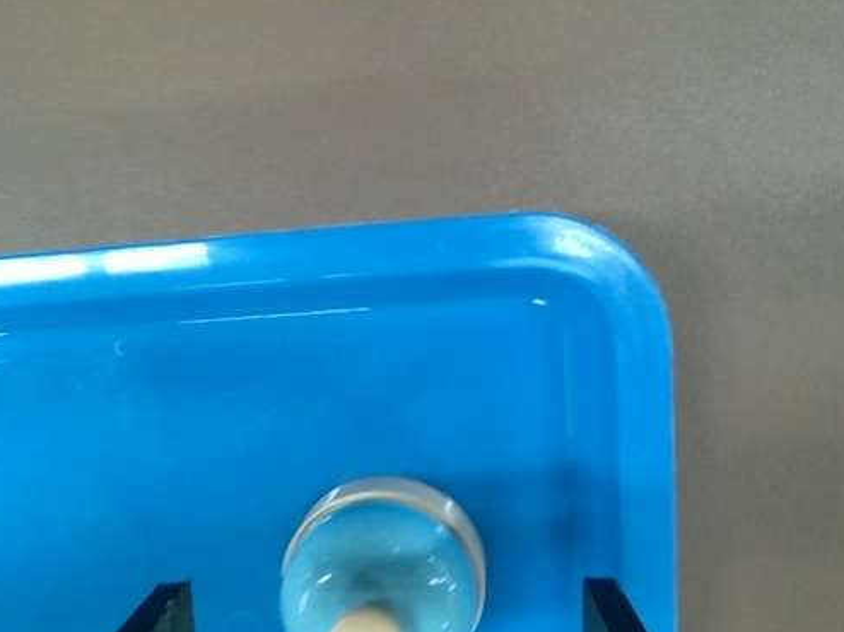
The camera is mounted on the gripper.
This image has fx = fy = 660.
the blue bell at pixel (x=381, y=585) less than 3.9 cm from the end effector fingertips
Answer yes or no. yes
